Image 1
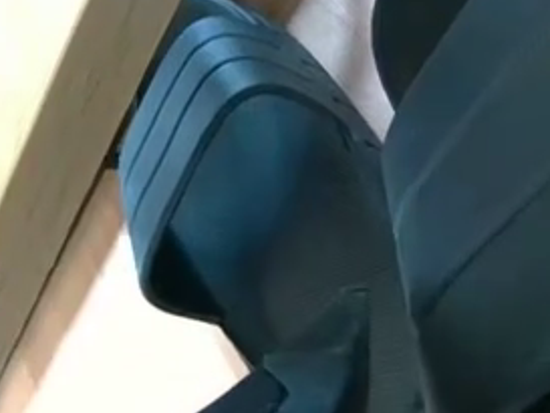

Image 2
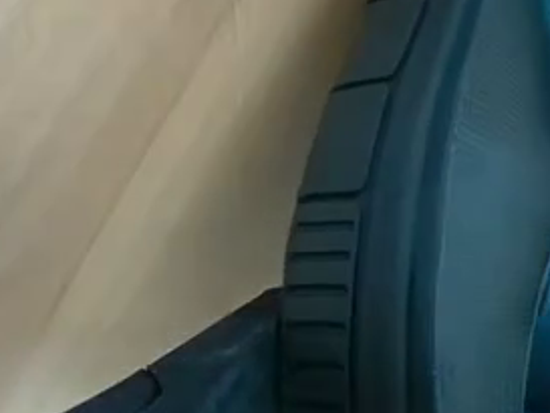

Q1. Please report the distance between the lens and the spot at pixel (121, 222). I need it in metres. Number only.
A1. 0.114

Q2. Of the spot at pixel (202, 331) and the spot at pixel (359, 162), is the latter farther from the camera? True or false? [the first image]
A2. false

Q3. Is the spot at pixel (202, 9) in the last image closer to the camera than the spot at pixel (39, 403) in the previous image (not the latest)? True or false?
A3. true

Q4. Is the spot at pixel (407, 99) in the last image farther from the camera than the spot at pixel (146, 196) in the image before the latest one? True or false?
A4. false

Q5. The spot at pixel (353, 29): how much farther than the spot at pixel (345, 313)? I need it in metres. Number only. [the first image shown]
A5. 0.154

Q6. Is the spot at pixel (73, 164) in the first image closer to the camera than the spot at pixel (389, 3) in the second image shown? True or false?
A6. true

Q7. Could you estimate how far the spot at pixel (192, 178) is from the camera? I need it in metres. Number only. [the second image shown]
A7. 0.124

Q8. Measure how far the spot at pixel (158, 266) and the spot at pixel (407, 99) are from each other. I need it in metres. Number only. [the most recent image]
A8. 0.053

